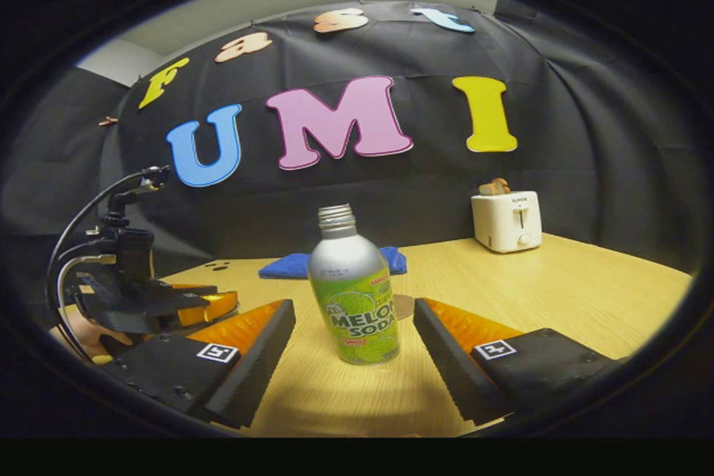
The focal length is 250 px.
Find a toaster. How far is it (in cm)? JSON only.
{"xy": [507, 222], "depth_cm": 44.6}
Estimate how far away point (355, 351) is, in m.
0.197
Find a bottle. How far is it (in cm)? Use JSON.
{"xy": [354, 293], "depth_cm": 17.3}
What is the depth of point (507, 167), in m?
0.592
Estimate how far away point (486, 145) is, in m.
0.587
